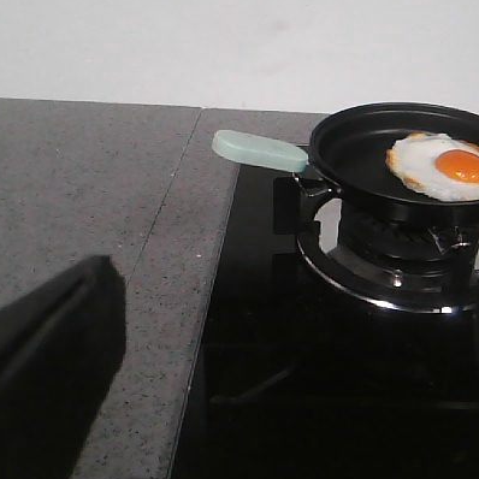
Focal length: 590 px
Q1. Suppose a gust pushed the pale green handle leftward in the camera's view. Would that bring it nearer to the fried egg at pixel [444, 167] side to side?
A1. No

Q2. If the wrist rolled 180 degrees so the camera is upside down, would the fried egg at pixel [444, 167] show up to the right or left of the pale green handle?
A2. Left

